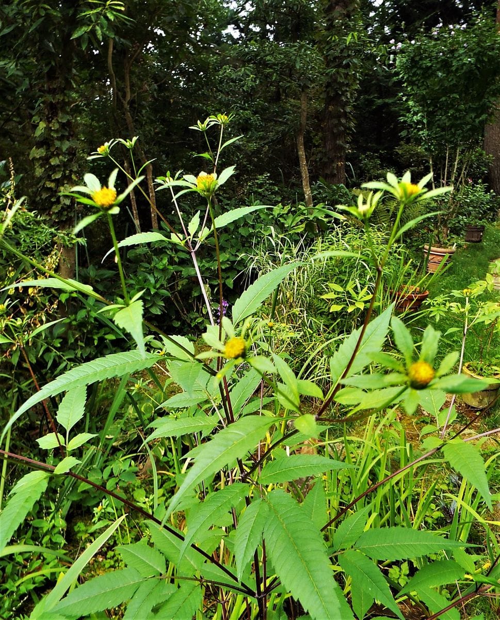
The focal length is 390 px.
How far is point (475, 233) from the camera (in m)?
5.95
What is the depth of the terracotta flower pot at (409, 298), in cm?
283.4
